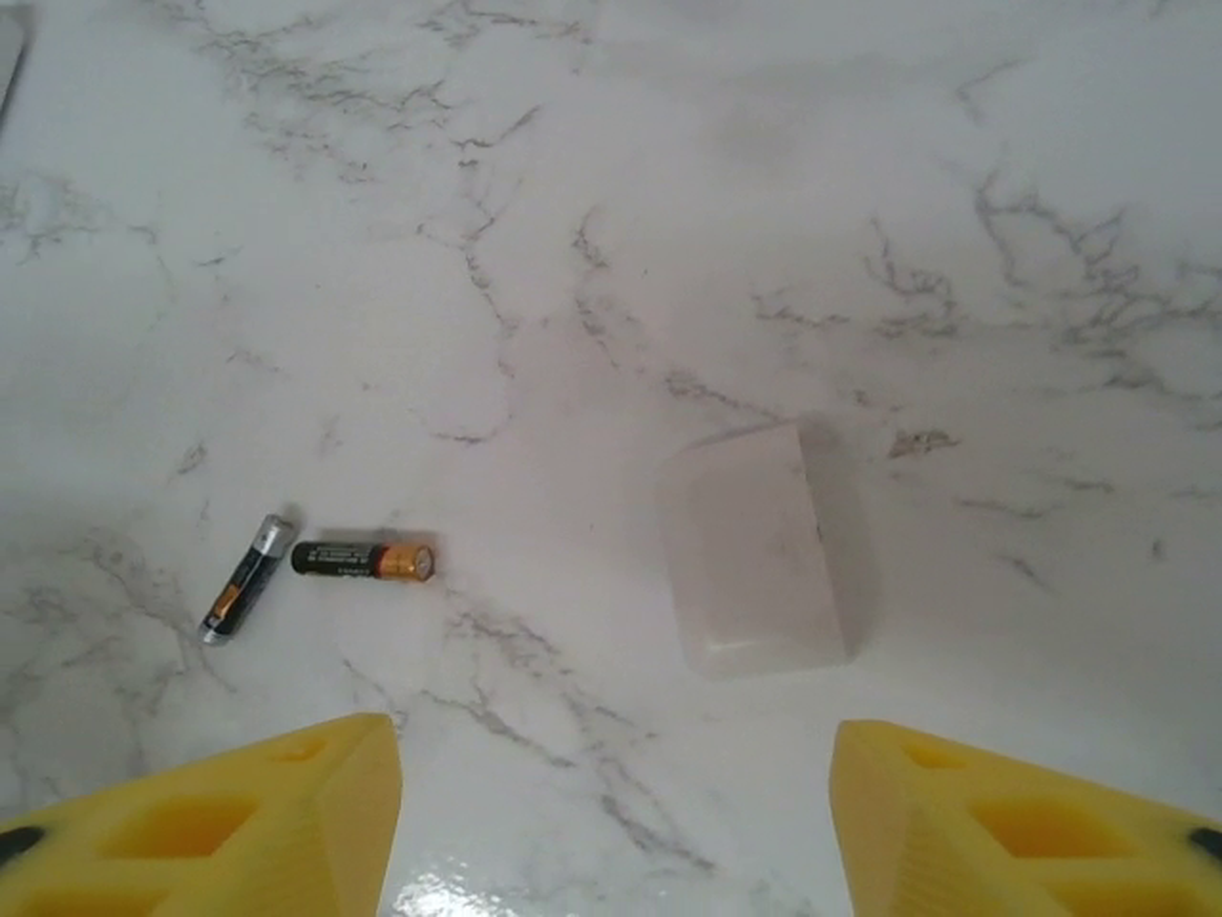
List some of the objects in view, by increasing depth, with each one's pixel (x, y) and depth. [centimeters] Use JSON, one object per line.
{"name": "white plastic box", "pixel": [753, 589], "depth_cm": 17.6}
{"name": "battery", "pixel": [415, 562], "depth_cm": 20.0}
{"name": "battery", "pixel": [275, 533], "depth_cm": 22.2}

